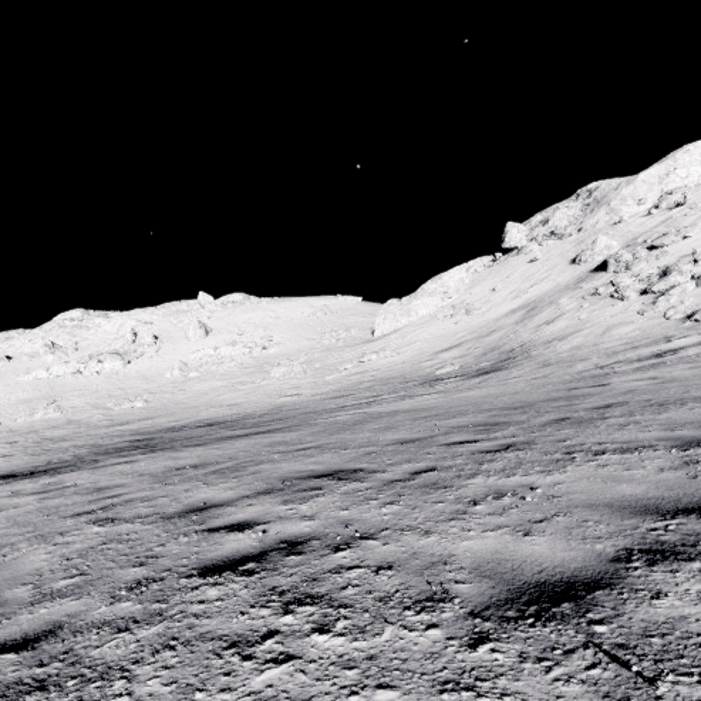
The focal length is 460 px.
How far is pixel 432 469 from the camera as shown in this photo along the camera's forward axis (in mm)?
5535

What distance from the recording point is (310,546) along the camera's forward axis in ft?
11.6

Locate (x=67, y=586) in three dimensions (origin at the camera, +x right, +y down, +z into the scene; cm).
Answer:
(-228, 190, 343)

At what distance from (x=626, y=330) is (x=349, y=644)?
960 inches

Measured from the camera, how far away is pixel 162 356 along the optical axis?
51.6 m

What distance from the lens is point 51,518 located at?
627cm

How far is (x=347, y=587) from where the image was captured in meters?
2.76

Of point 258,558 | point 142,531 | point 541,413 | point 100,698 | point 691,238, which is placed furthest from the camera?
point 691,238

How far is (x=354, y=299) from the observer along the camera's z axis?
72027 millimetres

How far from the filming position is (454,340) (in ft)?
116

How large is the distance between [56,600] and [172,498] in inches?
119

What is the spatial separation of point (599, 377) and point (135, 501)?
47.5ft

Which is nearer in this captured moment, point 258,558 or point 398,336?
point 258,558

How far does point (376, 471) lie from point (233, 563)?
278 cm

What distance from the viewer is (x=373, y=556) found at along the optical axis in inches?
125

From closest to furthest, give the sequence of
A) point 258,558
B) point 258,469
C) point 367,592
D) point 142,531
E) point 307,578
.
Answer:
point 367,592 → point 307,578 → point 258,558 → point 142,531 → point 258,469

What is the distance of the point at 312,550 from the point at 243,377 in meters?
40.1

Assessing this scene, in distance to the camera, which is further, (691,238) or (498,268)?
(498,268)

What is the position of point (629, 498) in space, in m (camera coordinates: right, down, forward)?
(2.14, 1.16, 3.71)

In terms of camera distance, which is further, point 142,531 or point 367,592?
point 142,531

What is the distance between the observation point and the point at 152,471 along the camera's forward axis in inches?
370

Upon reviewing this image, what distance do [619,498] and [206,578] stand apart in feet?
10.6

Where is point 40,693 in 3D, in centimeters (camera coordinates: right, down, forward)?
(-150, 166, 205)
